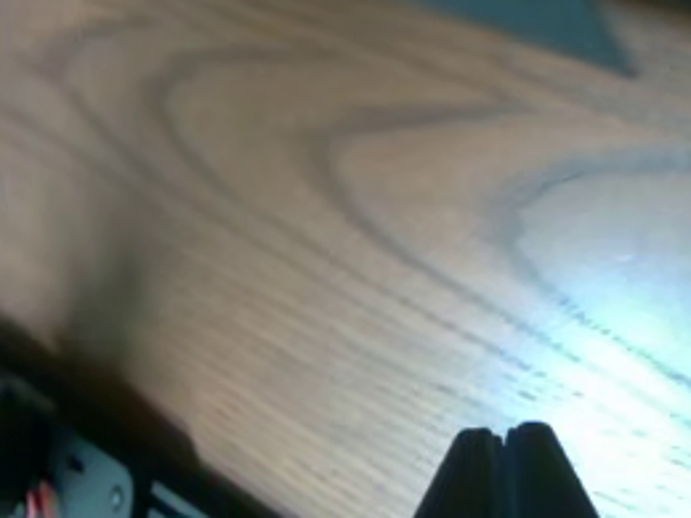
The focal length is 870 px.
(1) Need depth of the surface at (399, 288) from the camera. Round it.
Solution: About 35 centimeters.
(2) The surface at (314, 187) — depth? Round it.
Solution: About 37 centimeters.
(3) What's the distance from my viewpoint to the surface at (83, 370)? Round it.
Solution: About 50 centimeters.
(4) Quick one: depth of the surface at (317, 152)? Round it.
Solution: About 37 centimeters.
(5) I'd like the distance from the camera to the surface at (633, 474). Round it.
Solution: About 28 centimeters.
